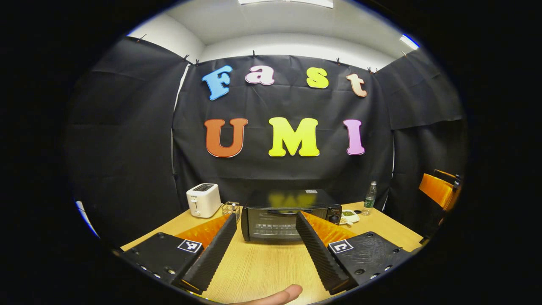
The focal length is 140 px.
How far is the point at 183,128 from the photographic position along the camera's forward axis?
0.796 metres

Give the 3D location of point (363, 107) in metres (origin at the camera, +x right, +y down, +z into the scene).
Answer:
(0.756, -0.440, 0.821)

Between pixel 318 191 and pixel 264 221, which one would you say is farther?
pixel 318 191

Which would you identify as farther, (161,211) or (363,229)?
(161,211)

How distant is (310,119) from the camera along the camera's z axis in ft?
2.801

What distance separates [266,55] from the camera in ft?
2.816

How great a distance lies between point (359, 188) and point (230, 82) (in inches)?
51.86

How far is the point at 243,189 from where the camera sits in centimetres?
83.6

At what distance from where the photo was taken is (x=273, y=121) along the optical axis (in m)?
0.861

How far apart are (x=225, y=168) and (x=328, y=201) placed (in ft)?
2.174

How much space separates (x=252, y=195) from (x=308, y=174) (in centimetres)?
44.7

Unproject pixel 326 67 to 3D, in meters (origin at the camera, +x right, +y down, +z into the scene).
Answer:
(0.502, -0.878, 0.864)

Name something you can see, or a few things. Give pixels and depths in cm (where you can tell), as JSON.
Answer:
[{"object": "wooden table", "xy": [263, 267]}, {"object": "divided snack dish", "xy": [349, 216], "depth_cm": 49.4}, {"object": "white toaster", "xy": [203, 200], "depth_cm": 52.3}, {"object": "small wire basket", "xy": [232, 208]}, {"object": "water bottle", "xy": [369, 195]}, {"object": "black electric oven", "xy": [287, 214], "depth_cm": 35.1}]

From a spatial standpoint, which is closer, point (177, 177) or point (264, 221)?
point (264, 221)

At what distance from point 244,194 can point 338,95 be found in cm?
106.5

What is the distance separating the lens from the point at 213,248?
2.71 inches

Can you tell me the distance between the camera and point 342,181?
80.5cm

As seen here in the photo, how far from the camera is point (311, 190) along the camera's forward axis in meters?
0.544
